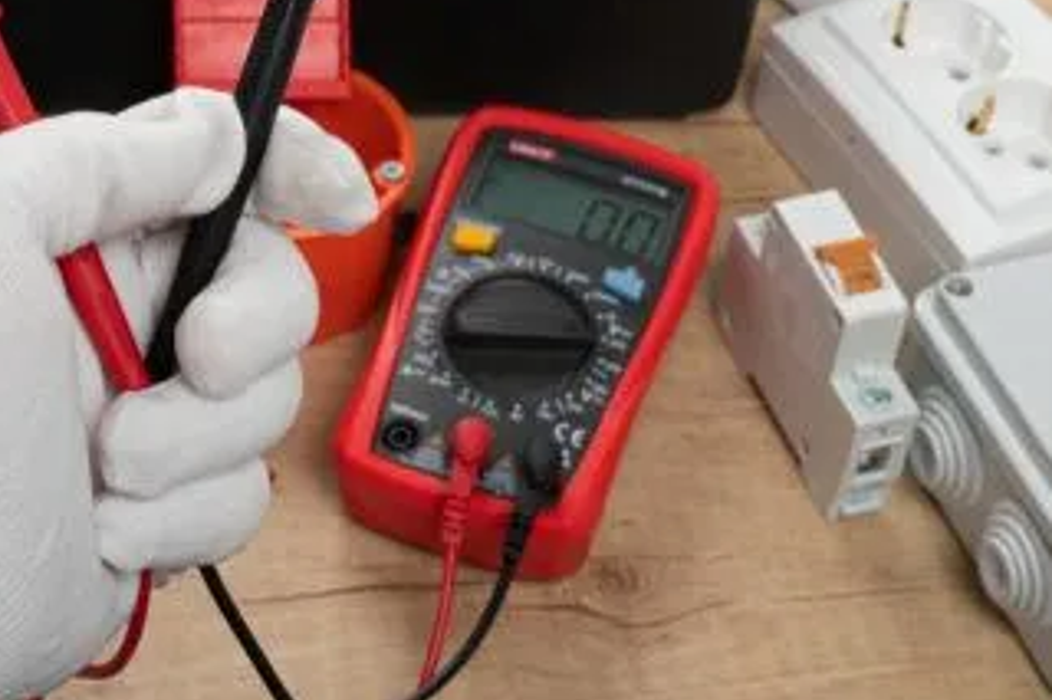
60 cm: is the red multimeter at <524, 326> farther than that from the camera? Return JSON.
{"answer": true}
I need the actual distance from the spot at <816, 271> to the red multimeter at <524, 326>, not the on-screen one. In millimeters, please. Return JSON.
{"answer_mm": 75}
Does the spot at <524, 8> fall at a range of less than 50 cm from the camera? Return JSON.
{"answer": false}
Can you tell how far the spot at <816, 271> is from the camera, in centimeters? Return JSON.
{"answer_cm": 77.6}
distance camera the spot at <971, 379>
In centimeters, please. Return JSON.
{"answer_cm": 77.4}
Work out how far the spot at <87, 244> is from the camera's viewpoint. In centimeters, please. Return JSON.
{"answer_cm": 67.9}
